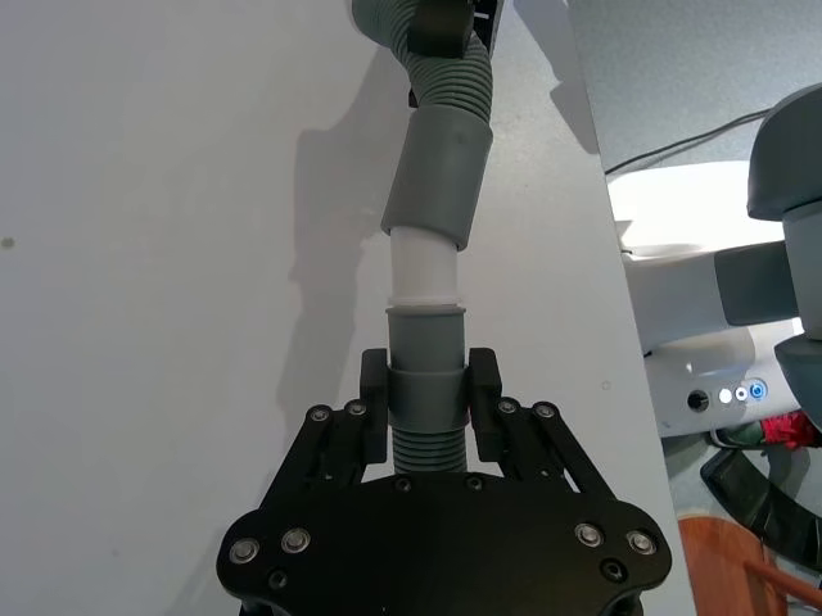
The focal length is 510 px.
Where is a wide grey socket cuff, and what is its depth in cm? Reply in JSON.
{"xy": [438, 180], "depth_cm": 16.5}
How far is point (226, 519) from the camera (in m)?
0.24
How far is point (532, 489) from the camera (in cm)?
11.8
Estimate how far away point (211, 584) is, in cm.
23.3
